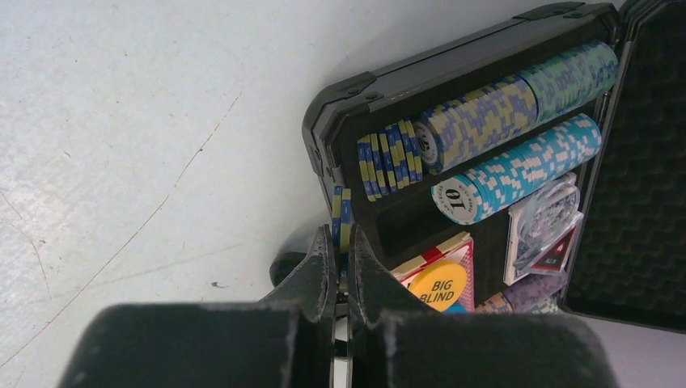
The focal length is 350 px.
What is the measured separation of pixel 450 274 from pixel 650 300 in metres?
0.286

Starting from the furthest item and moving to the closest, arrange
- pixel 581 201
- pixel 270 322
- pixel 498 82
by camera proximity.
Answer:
pixel 581 201 > pixel 498 82 > pixel 270 322

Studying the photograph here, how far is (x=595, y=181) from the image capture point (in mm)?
289

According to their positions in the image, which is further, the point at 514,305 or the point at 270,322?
the point at 514,305

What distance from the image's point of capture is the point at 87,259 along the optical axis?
7.85 inches

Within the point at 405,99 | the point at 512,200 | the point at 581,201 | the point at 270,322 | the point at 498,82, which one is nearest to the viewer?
the point at 270,322

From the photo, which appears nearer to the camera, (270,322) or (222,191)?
(270,322)

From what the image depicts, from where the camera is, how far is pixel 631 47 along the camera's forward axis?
0.735 feet

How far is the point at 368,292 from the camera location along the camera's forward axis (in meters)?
0.080

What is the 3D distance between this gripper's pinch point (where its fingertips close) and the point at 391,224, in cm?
9.0

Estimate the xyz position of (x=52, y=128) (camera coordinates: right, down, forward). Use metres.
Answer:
(-0.139, -0.031, 0.163)

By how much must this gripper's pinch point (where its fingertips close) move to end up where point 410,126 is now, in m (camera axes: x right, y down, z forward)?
(0.036, -0.053, 0.035)

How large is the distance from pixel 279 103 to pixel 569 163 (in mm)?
200

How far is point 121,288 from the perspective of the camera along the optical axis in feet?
0.714

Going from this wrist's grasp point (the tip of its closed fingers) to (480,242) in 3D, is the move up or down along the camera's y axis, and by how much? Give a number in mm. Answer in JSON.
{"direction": "down", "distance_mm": 21}

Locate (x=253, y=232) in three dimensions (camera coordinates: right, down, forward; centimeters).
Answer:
(-6.3, 2.6, 23.9)

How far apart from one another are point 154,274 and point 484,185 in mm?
218

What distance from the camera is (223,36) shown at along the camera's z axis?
0.574 ft

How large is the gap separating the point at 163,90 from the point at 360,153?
0.344ft

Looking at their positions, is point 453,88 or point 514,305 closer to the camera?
point 453,88

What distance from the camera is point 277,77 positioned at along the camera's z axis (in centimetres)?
19.6

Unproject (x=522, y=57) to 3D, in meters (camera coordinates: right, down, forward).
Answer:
(0.102, -0.079, 0.200)

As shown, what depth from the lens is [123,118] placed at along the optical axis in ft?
0.569

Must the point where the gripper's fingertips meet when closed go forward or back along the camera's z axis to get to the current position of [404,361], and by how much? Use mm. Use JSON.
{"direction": "back", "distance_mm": 118}

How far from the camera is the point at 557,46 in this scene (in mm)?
207

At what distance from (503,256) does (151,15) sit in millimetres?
294

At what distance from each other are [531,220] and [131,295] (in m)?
0.285
